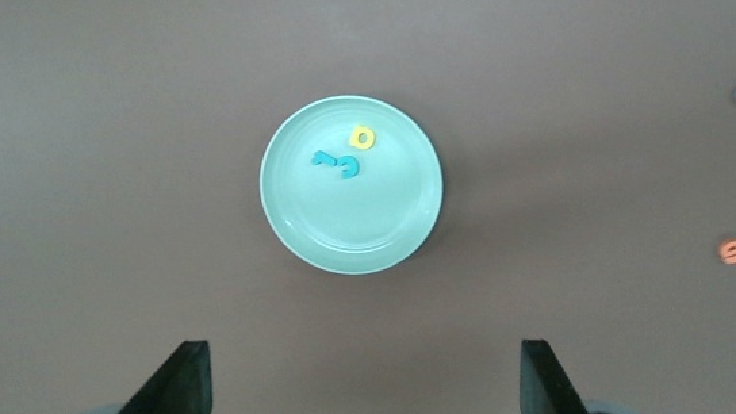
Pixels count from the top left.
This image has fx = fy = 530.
The green plate has a width of 20 centimetres.
The distance between the lens and the green plate is 59 centimetres.
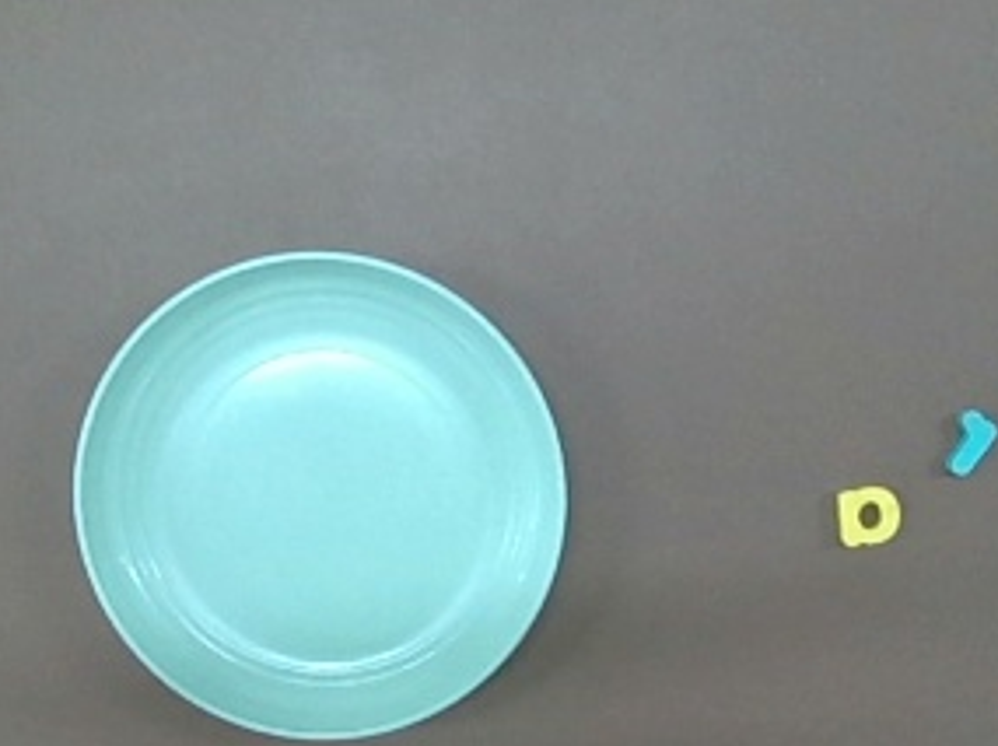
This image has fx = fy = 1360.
The distance between the lens and the green plate is 56 centimetres.
